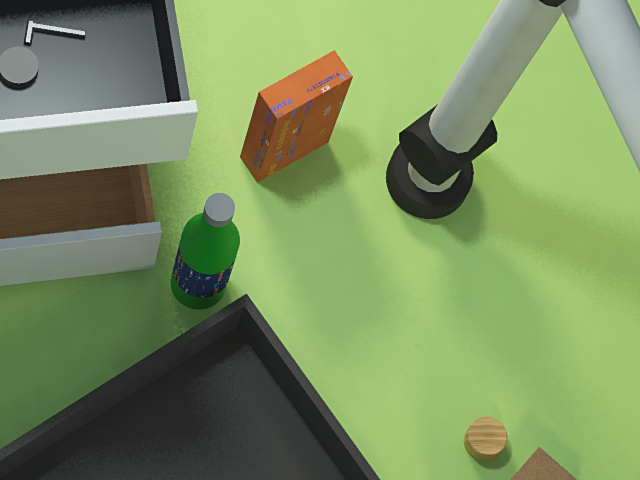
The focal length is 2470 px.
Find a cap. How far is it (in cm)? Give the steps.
Pixel: (18, 67)
Edge pixels: (19, 47), (19, 87)
Apparent span = 87 − 47 = 40 px
Physical span ≈ 3.9 cm
Distance from the camera = focal length × physical span / apparent span = 2470 × 3.9 / 40 = 240.8 cm
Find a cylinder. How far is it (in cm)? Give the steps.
Pixel: (485, 438)
Edge pixels: (472, 456), (498, 420)
Apparent span = √((498 − 472)² + (456 − 420)²) = 44 px
Physical span ≈ 4.8 cm
Distance from the camera = focal length × physical span / apparent span = 2470 × 4.8 / 44 = 269.5 cm
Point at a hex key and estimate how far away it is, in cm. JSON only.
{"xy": [49, 29], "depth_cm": 230.2}
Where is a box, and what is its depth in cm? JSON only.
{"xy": [295, 116], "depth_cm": 255.4}
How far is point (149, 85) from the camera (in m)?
2.304
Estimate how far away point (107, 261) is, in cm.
258.7
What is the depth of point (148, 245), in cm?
256.1
